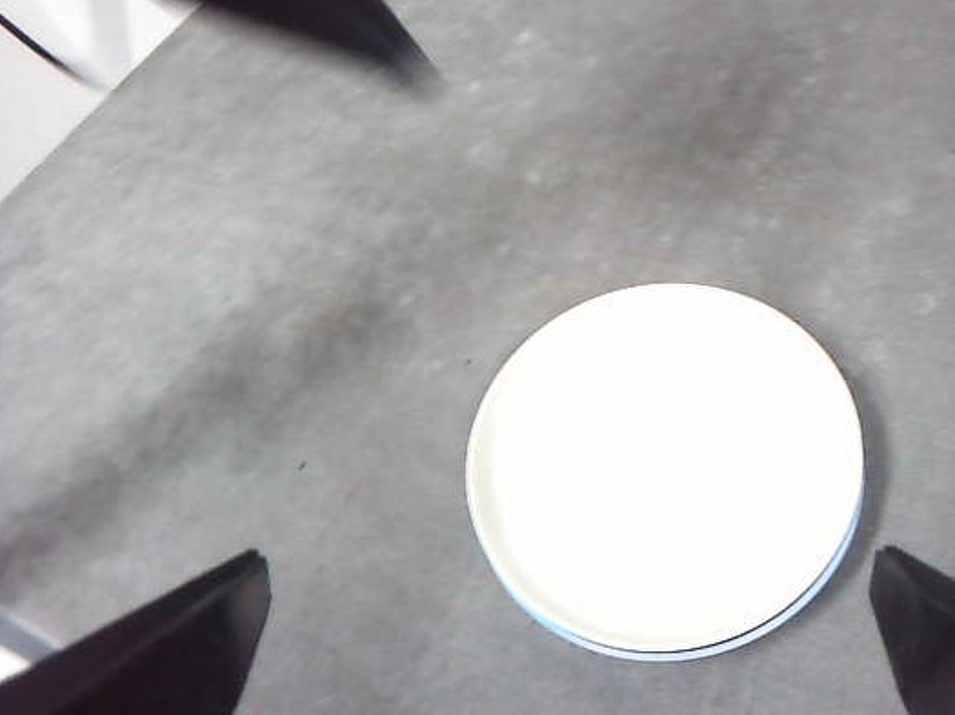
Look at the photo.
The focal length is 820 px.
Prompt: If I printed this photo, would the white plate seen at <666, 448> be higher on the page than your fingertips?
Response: yes

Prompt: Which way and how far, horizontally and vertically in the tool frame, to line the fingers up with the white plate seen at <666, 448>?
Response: 5.3 centimetres right, then 12.8 centimetres down

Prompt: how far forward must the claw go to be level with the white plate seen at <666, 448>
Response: 30.2 centimetres

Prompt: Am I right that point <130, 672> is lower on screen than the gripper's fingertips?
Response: yes

